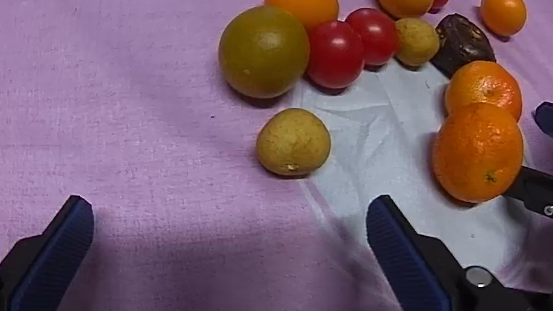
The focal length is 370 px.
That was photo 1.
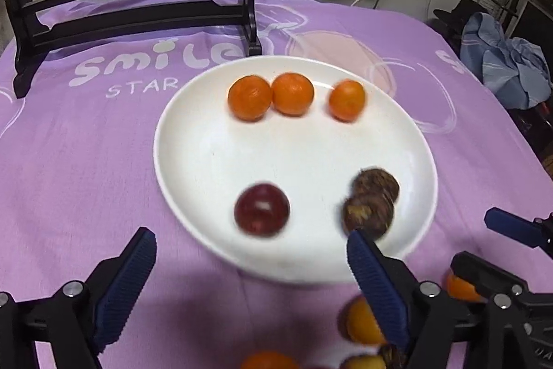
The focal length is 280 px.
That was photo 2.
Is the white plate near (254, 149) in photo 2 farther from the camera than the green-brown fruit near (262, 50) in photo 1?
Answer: yes
